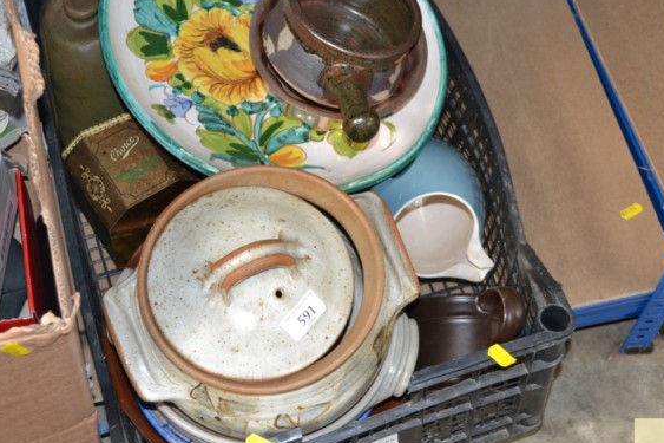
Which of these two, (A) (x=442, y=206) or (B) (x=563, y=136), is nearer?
(A) (x=442, y=206)

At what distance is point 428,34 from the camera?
116 cm

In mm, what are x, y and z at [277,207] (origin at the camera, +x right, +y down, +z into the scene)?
(-52, -14, 960)

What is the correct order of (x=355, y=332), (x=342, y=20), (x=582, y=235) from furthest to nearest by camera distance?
(x=582, y=235), (x=342, y=20), (x=355, y=332)

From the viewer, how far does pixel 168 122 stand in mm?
1121

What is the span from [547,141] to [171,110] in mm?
531

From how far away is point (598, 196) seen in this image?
4.40ft

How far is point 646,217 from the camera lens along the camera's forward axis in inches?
52.4

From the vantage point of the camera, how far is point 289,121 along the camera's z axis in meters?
1.14

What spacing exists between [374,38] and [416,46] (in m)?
0.05

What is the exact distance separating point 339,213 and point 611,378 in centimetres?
64

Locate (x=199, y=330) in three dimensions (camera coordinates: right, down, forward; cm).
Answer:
(-12, 10, 89)

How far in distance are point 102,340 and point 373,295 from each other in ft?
1.00

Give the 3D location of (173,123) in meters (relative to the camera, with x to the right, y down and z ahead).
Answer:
(-0.18, -0.11, 1.13)

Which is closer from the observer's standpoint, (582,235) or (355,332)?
(355,332)

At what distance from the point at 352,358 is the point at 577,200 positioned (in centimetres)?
54

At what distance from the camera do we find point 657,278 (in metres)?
1.29

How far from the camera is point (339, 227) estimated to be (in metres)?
1.03

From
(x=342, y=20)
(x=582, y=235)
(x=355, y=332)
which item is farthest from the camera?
(x=582, y=235)

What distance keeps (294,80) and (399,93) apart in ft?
0.38

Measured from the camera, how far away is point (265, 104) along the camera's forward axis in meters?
1.16

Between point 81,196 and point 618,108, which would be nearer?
point 81,196

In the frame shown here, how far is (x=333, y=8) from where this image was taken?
3.61 ft
